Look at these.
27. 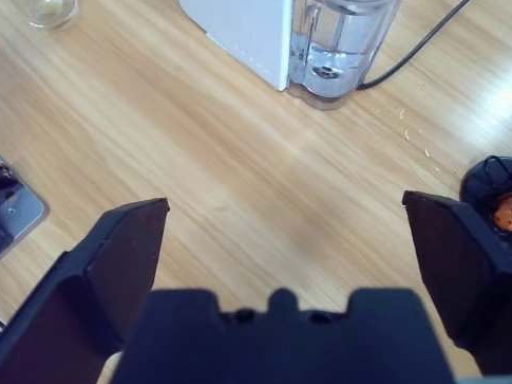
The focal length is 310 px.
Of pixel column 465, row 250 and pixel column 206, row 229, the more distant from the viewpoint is pixel column 206, row 229.
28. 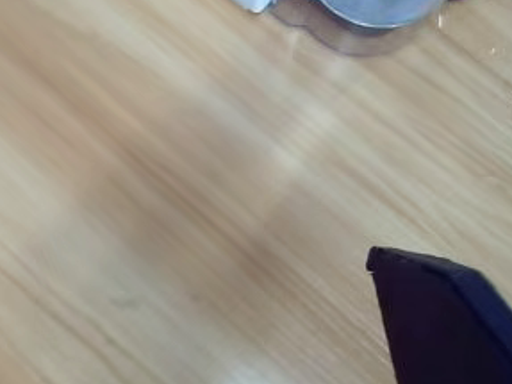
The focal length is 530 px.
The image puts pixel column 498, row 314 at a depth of 9.0 centimetres.
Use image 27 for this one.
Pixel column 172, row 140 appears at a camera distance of 36.8 centimetres.
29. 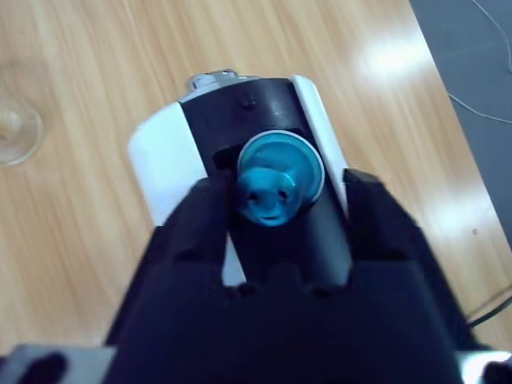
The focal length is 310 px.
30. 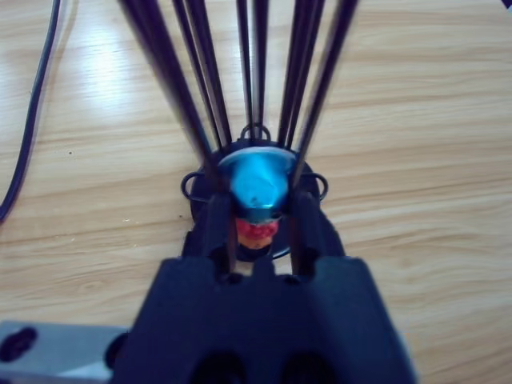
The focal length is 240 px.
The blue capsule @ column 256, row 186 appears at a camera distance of 10.0 centimetres.
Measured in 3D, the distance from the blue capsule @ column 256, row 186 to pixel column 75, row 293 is 17.7 centimetres.
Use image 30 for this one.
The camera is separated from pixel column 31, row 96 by 22.4 centimetres.
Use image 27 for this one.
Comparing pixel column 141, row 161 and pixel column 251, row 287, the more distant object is pixel column 141, row 161.
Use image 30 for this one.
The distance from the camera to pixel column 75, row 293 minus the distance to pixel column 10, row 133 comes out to -3.7 centimetres.
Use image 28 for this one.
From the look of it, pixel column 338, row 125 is 28.2 centimetres from the camera.
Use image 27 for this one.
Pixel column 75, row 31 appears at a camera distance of 42.4 centimetres.
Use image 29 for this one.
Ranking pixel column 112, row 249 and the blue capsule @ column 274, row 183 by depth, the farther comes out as pixel column 112, row 249.
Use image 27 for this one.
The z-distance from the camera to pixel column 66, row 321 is 7.2 centimetres.
